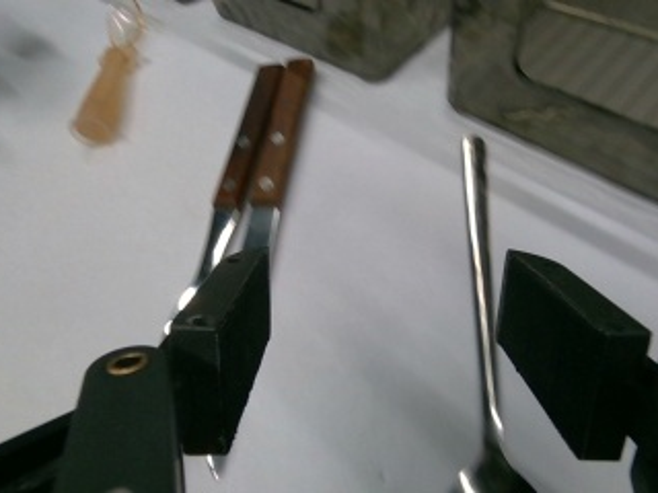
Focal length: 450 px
* **camera depth of point (x=601, y=241):** 0.167 m
* **distant one of the spoon seen at (x=473, y=255), point (x=72, y=282):** point (x=72, y=282)
* **viewer distance to point (x=574, y=200):** 0.178 m
